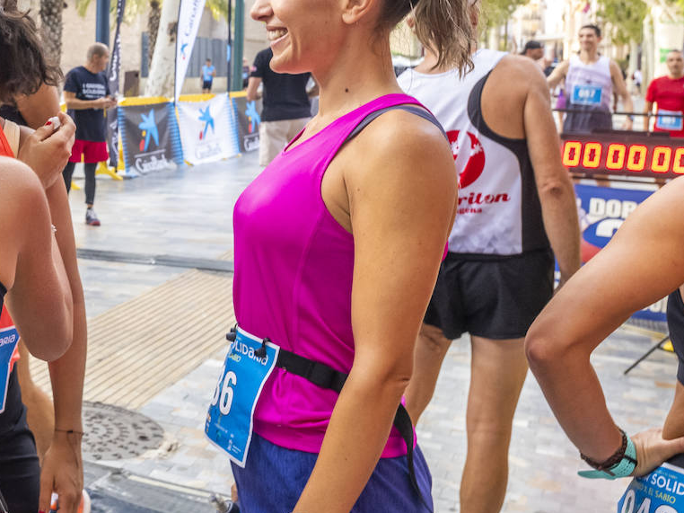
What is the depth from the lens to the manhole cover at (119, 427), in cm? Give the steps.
Edge pixels: (83, 431), (164, 431)
True span across the view: about 39.1 cm
Apparent span = 164 - 83 = 81 px
Focal length: about 1020 px
Depth = focal length * true span / apparent span = 1020 * 39.1 / 81 = 492.4 cm
